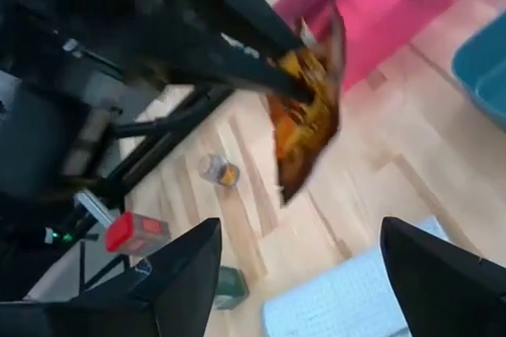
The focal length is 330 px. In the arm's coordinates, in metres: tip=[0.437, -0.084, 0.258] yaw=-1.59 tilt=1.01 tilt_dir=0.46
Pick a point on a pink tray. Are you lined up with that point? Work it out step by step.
Pink tray: pixel (383, 21)
Going straight down, the gripper lands at: (461, 309)
Offset right in the picture ~ 0.004 m
Offset up in the picture ~ 0.304 m
Picture right, in the arm's axes = (cos(yaw), sin(yaw)) = (cos(-1.59), sin(-1.59)) = (-0.019, -1.000)
Picture up, in the arm's axes = (-sin(yaw), cos(yaw)) = (1.000, -0.019)
Move = offset right * picture right + offset up * picture up = 0.004 * (-0.019, -1.000) + 0.304 * (1.000, -0.019) = (0.304, -0.010) m
Goal = tip + move = (0.437, -0.084) + (0.304, -0.010) = (0.741, -0.094) m
Length of the move = sqrt(0.304**2 + (-0.010)**2) = 0.304 m
Lined up (within 0.02 m)? 0.304 >= 0.02, so no
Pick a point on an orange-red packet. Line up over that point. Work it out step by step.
Orange-red packet: pixel (305, 122)
Going straight down, the gripper lands at: (461, 309)
Offset right in the picture ~ -0.004 m
Offset up in the picture ~ 0.054 m
Picture right, in the arm's axes = (cos(yaw), sin(yaw)) = (cos(-1.59), sin(-1.59)) = (-0.019, -1.000)
Picture up, in the arm's axes = (-sin(yaw), cos(yaw)) = (1.000, -0.019)
Move = offset right * picture right + offset up * picture up = -0.004 * (-0.019, -1.000) + 0.054 * (1.000, -0.019) = (0.054, 0.003) m
Goal = tip + move = (0.437, -0.084) + (0.054, 0.003) = (0.491, -0.081) m
Length of the move = sqrt(0.054**2 + 0.003**2) = 0.054 m
Lined up to begin with (within 0.02 m)? 0.054 >= 0.02, so no
